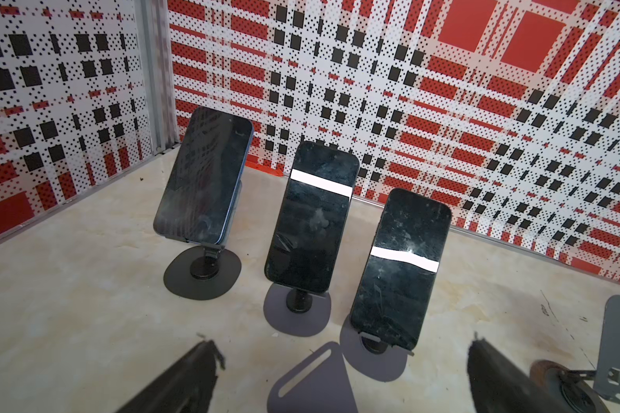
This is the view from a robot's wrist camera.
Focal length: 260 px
Determine which is closer to the fingertips between the grey stand located at x=295, y=315 and the phone located at x=306, y=240.
phone

